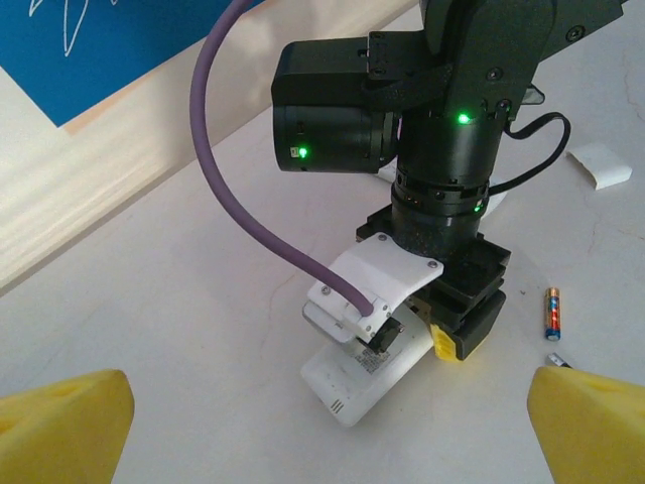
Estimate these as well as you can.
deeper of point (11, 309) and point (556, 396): Point (11, 309)
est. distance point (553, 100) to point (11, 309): 71 cm
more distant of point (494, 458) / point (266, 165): Point (266, 165)
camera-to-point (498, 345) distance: 31 cm
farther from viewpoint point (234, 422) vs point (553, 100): Point (553, 100)
